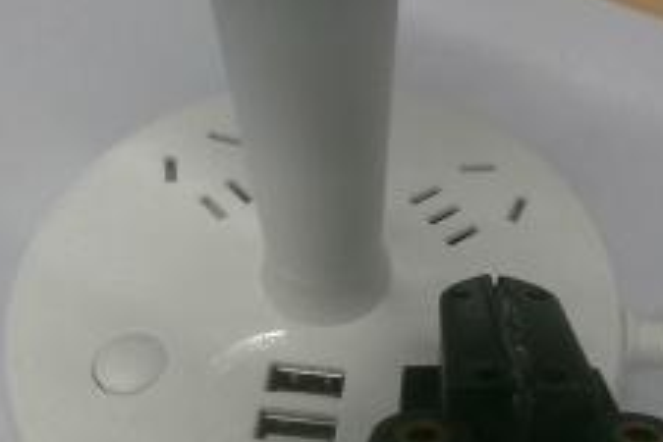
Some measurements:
**Determine the physical width of the round button at (128, 363). Answer in cm.**
1.2 cm

**the straight stem at (304, 113) or the round button at (128, 363) nearer to camera**
The straight stem

